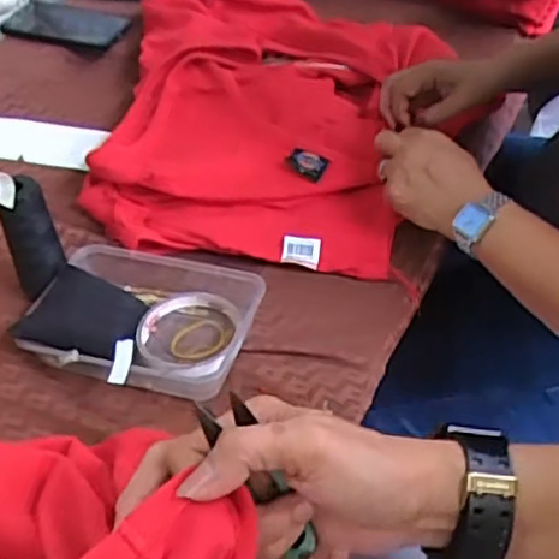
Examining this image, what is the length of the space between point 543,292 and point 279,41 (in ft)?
1.61

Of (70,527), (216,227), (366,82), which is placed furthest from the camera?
(366,82)

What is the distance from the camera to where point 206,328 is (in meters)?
0.62

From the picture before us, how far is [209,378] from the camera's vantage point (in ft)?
1.90

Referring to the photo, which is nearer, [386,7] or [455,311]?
[455,311]

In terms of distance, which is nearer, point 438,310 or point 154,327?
point 154,327

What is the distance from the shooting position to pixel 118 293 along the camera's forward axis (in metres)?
0.62

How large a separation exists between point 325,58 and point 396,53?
0.09 m

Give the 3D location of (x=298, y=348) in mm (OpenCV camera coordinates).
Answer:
(16, 55, 616)

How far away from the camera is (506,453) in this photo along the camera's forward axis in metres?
0.37

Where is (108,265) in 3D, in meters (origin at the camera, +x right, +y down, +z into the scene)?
(-0.149, -0.013, 0.664)

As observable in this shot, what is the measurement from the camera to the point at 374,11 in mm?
1051

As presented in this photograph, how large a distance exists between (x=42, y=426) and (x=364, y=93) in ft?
1.65

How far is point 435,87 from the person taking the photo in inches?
29.74

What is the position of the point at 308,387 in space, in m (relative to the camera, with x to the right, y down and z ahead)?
(0.022, 0.083, 0.587)

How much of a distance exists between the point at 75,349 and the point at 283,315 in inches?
6.74

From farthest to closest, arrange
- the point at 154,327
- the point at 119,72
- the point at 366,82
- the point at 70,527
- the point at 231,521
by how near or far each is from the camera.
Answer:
the point at 119,72
the point at 366,82
the point at 154,327
the point at 70,527
the point at 231,521

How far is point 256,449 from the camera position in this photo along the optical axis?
0.33 meters

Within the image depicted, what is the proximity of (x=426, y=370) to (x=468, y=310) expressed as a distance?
72 millimetres

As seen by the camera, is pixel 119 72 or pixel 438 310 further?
pixel 119 72

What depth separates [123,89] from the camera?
0.95 meters

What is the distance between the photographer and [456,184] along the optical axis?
0.63 meters

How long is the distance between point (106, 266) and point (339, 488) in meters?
0.39
